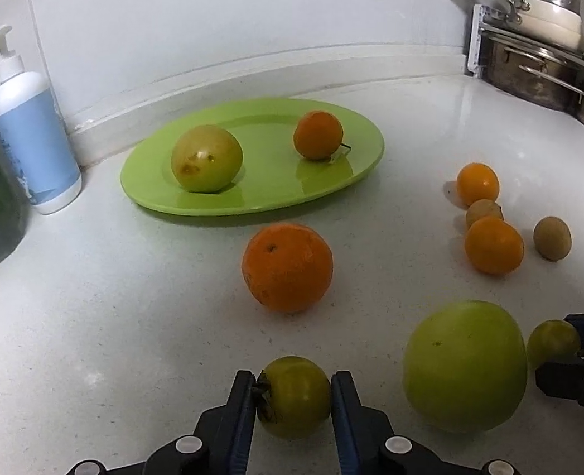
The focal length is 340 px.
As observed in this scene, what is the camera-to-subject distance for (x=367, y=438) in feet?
0.247

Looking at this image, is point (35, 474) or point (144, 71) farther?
point (144, 71)

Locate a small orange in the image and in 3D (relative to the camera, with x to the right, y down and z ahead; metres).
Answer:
(318, 134), at (0.019, -0.078, 0.249)

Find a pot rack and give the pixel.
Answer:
[570,66]

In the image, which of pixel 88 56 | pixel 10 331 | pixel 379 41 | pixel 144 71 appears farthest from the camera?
pixel 379 41

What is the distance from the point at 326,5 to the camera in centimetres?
40.0

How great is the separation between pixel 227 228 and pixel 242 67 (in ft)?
0.903

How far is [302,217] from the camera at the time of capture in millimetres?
220

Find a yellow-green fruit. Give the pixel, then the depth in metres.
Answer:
[206, 158], 0.213 metres

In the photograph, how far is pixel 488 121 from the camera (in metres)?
0.375

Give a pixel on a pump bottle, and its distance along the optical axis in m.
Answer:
[32,133], 0.217 m

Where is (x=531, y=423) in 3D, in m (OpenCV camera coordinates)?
(0.105, 0.075, 0.105)

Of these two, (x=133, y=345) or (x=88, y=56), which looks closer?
(x=133, y=345)

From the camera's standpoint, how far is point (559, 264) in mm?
177

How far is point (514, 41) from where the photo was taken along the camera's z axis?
457 mm

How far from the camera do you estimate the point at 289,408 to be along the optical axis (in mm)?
97

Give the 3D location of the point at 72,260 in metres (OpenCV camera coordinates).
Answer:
(-0.156, 0.011, 0.208)

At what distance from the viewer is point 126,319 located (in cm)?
16.5

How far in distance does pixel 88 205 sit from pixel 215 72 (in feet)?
0.731

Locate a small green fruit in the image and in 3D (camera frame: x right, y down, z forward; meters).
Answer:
(294,404), at (0.001, 0.052, 0.098)

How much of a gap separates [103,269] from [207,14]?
1.029 feet

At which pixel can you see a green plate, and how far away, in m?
(353, 161), 0.248 m

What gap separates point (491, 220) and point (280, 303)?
12.5 centimetres
